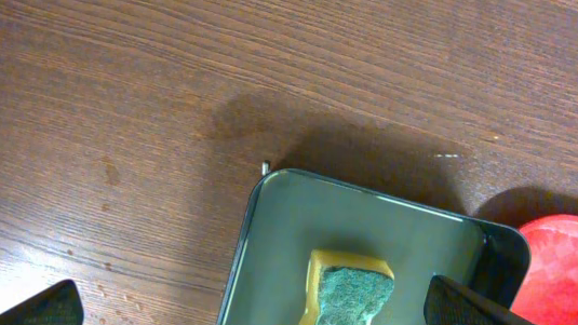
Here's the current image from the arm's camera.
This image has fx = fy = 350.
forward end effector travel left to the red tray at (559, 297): 13 cm.
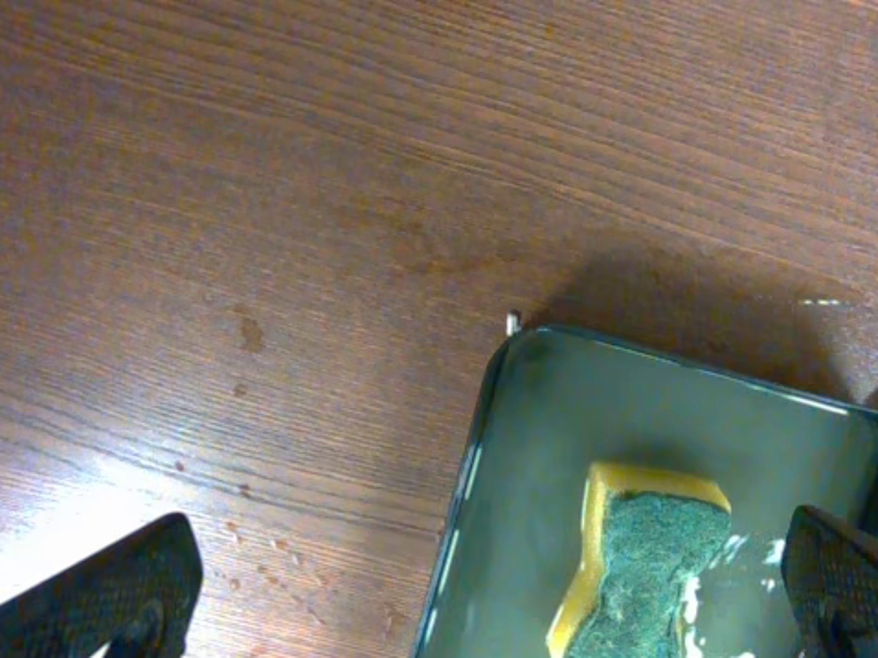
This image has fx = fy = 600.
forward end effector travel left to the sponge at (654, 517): 11 cm.
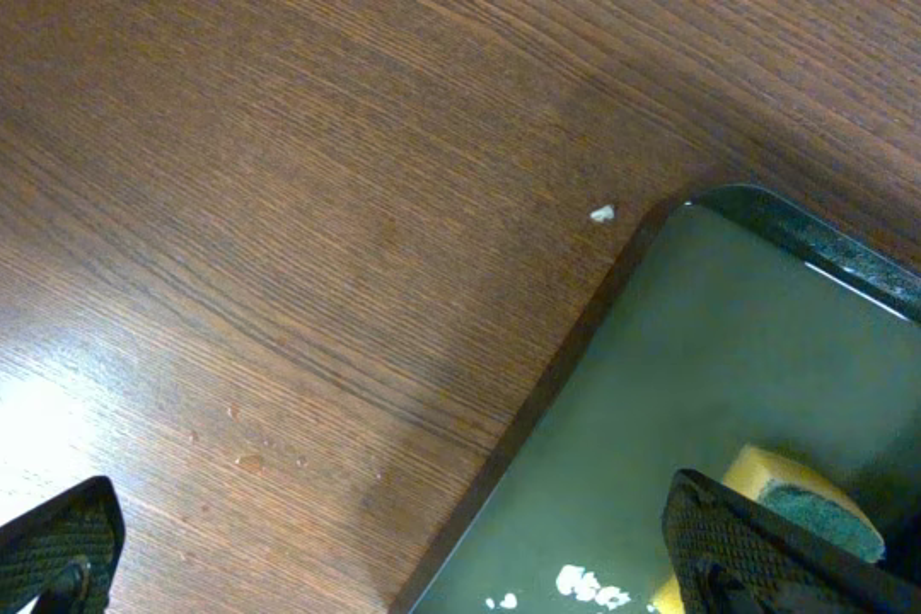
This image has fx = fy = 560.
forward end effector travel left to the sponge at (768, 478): 10 cm.
